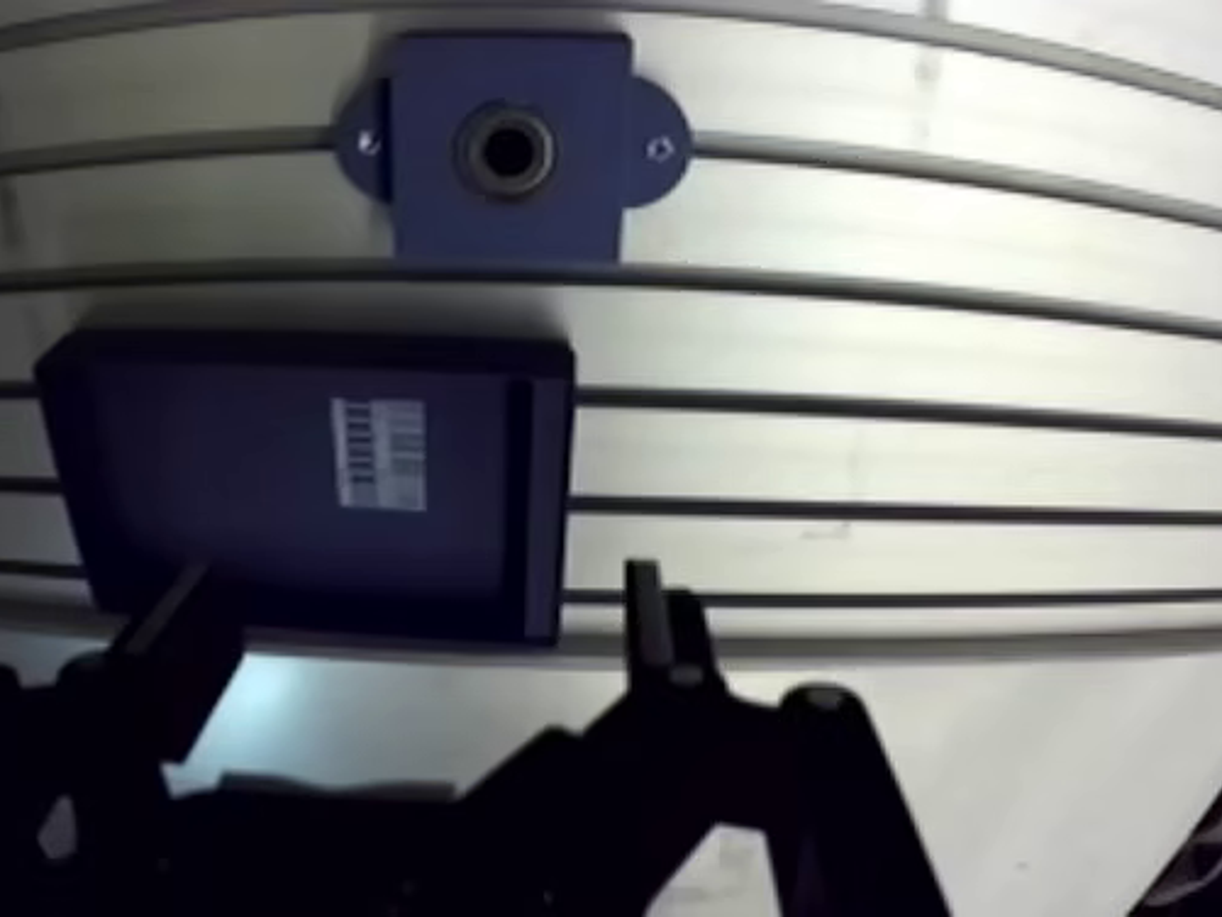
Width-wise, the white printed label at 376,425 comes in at 3.6 cm.
